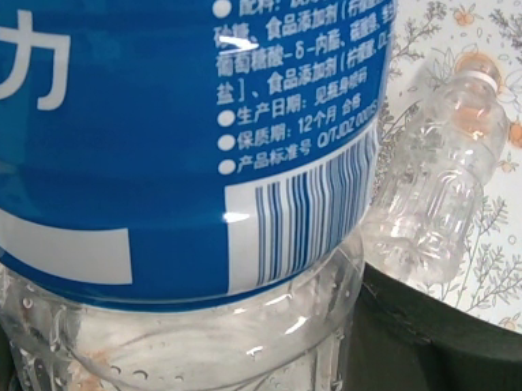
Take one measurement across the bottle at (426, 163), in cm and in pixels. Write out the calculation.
True span ≈ 7.1 cm
Endpoints: (395, 151), (483, 185)
Apparent span = √((483 - 395)² + (185 - 151)²) = 94 px
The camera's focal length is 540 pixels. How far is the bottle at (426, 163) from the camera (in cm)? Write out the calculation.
Depth = focal length · true span / apparent span = 540 · 7.1 / 94 = 40.8 cm
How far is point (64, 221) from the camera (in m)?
0.06
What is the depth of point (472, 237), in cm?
38.3
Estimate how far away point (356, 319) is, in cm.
10.0
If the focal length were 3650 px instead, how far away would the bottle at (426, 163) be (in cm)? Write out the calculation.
Depth = focal length · true span / apparent span = 3650 · 7.1 / 94 = 275.7 cm
